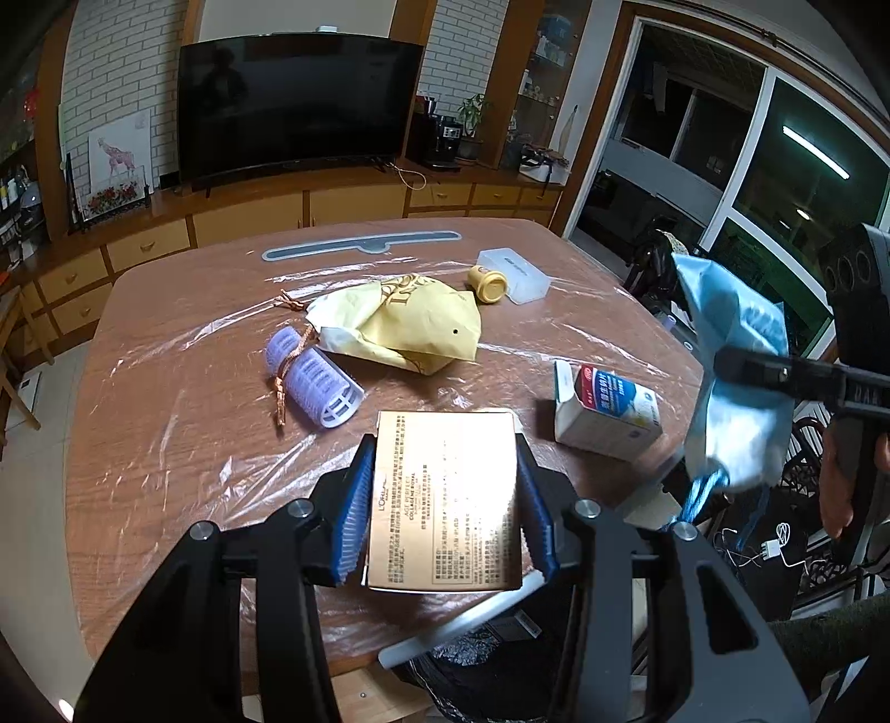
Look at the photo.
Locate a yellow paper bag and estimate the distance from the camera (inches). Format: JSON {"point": [406, 328], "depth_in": 9.3}
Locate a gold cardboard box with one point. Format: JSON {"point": [445, 490]}
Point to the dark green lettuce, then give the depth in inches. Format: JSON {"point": null, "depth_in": null}
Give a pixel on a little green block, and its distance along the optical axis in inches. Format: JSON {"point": null, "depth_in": null}
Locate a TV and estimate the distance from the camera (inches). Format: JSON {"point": [295, 106], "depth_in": 46.4}
